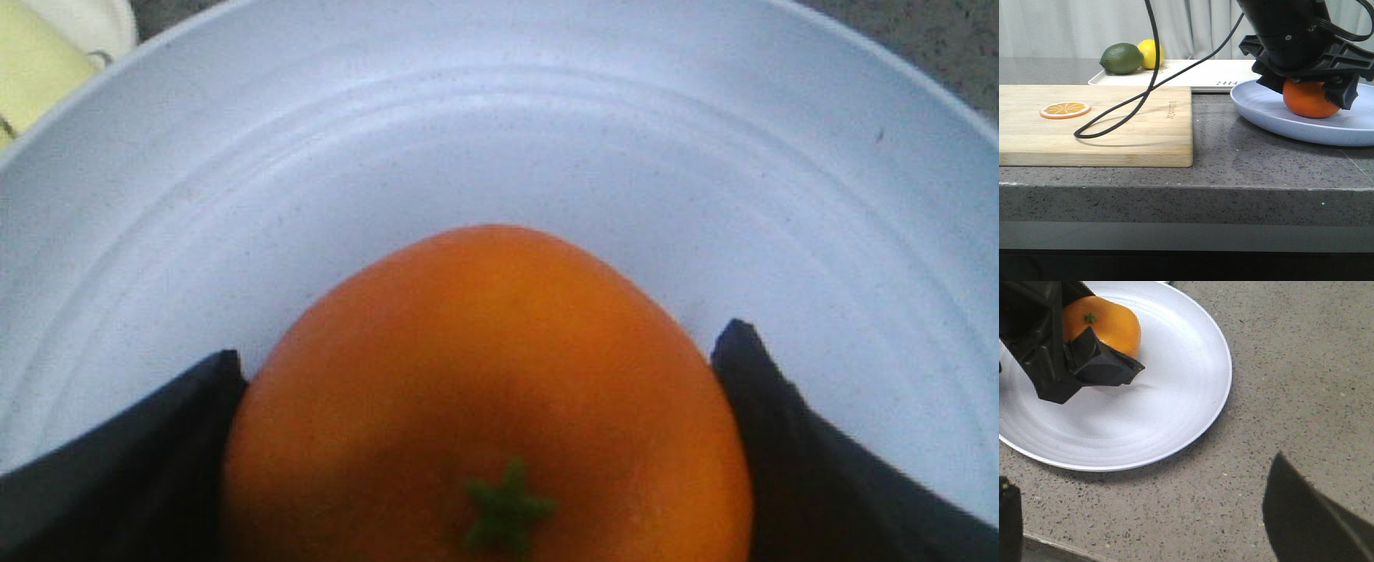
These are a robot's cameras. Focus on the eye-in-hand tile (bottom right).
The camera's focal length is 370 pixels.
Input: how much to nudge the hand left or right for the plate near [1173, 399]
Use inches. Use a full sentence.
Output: The left/right displacement of the plate near [1173, 399] relative to the tool tip is 1.2 inches right.
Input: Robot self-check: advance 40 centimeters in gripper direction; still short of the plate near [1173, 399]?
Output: No
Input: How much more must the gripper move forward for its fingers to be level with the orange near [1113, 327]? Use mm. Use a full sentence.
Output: Counting only the direction the gripper points, the orange near [1113, 327] is ahead of the jaw tips by 197 millimeters.
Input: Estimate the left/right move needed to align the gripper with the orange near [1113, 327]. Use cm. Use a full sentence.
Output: With respect to the gripper tips, the lateral displacement of the orange near [1113, 327] is 2.0 centimeters left.
